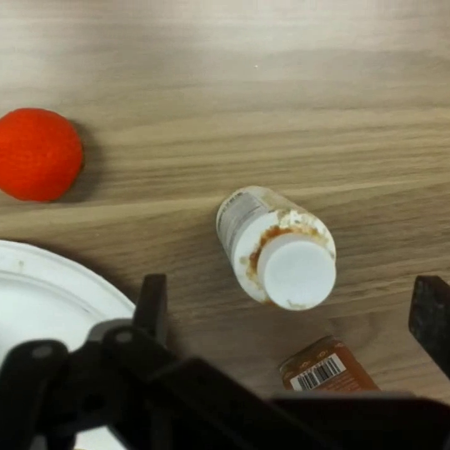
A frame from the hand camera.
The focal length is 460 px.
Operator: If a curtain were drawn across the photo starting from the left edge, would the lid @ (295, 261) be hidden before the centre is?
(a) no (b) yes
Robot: (a) no
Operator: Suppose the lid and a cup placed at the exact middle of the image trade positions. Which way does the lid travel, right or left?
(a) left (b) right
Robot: (a) left
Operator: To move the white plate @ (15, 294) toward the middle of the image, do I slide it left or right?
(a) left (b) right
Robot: (b) right
